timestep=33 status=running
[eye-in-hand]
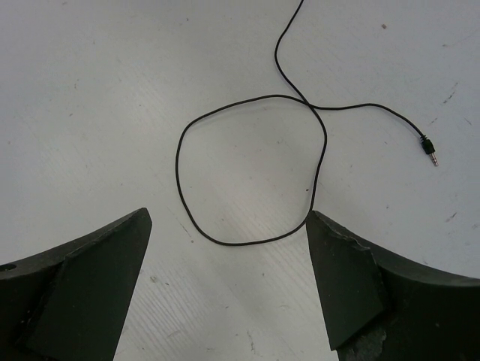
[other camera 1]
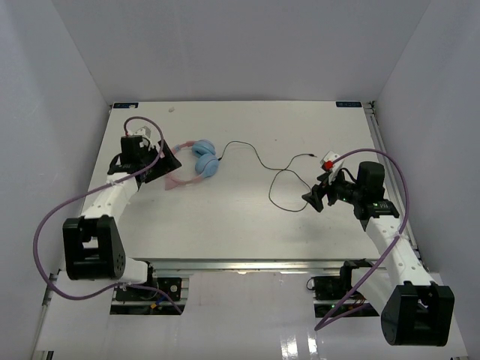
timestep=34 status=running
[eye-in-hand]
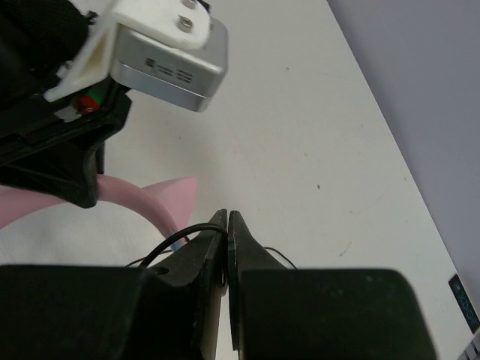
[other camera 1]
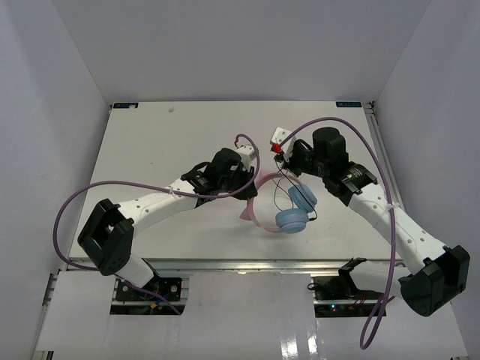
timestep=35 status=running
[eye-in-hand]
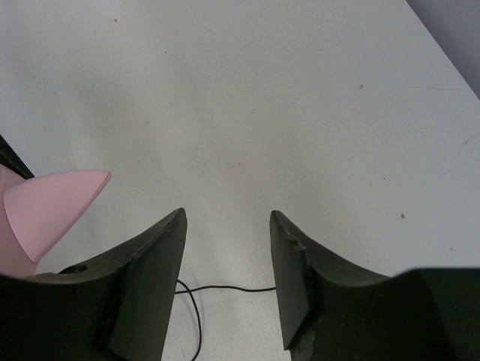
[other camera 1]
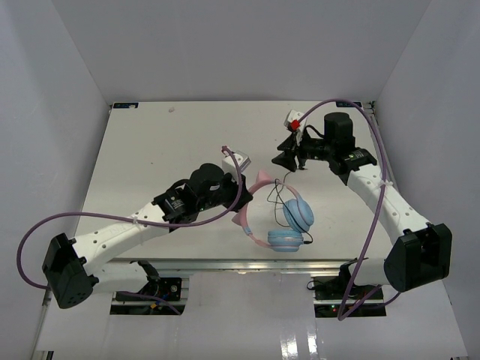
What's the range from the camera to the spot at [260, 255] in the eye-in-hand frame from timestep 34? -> 8.9 centimetres
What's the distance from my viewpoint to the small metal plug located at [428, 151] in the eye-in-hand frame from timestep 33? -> 30.1 centimetres
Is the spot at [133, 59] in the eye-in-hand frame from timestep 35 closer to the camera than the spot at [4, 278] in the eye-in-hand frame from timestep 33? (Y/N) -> N
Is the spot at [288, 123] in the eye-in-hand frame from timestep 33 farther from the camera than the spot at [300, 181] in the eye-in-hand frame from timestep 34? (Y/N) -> N
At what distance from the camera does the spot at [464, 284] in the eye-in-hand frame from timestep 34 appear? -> 56.1 centimetres
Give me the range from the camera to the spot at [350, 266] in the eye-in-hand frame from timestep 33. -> 9.6 centimetres
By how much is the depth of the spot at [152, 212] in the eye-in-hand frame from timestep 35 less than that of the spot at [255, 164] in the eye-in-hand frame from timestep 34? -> 5.8 centimetres
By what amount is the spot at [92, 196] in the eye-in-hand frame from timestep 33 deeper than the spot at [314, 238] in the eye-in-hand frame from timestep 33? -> 14.4 centimetres
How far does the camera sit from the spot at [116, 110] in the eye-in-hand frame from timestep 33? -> 30.7 centimetres
